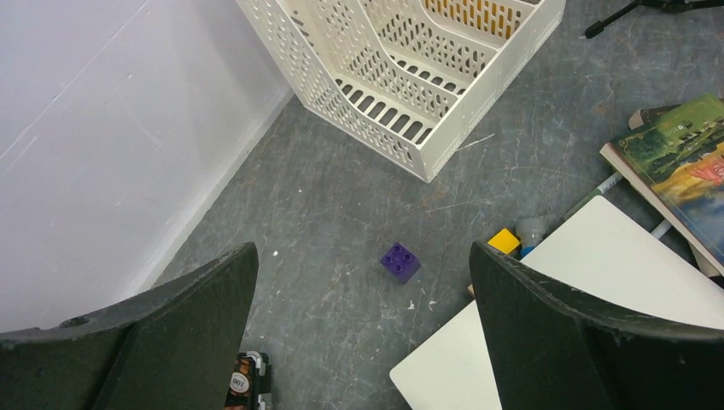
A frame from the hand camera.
For someone behind the camera facing the same way, is the yellow brick at (509, 241) on their left-hand side? -> No.
If the small purple brick at (400, 262) and the yellow brick at (509, 241) got mixed up and traded places, where would the yellow brick at (509, 241) sit relative to the small purple brick at (400, 262) afterward, left or right? -> Left.
